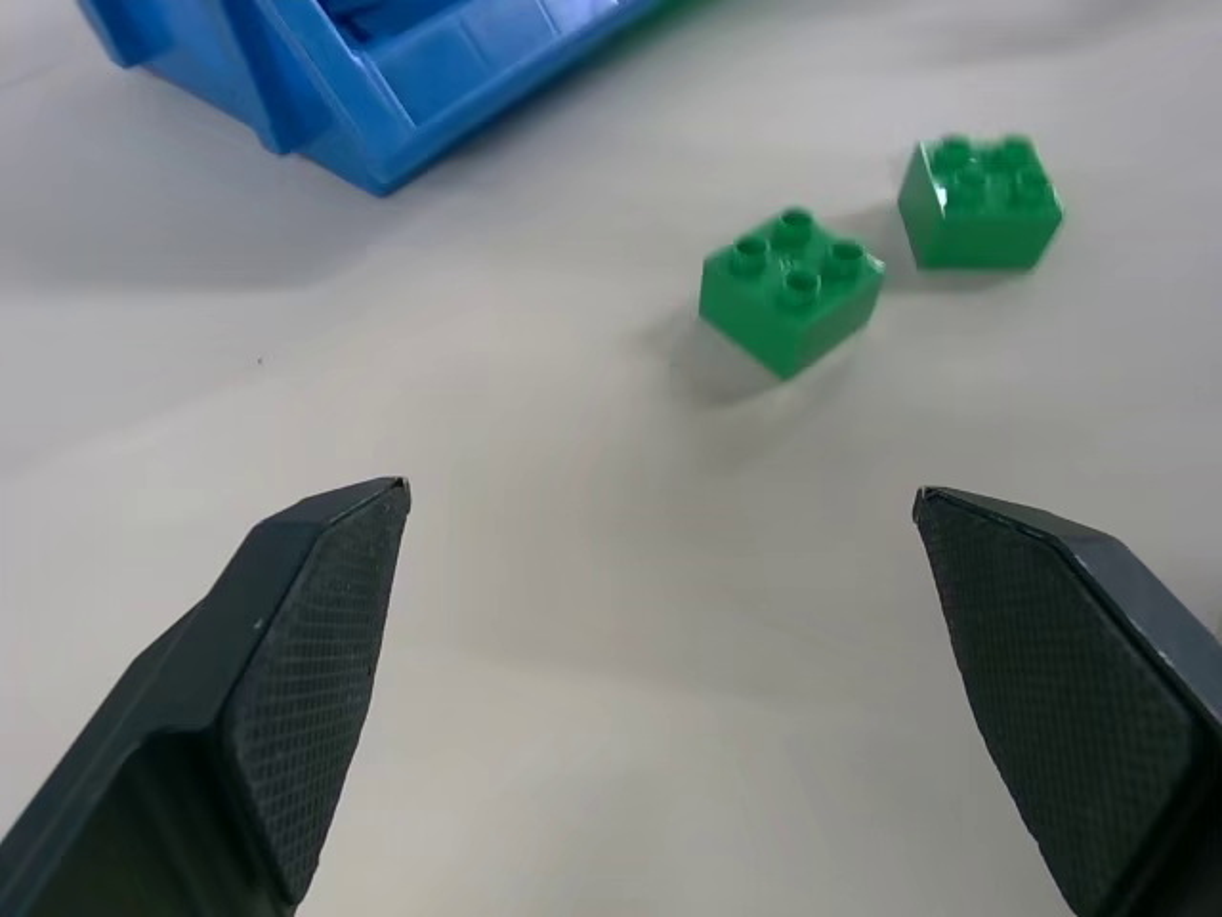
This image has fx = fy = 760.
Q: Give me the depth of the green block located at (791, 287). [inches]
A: It's roughly 7.1 inches from the lens.
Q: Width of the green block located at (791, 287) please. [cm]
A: Probably around 3.8 centimetres.
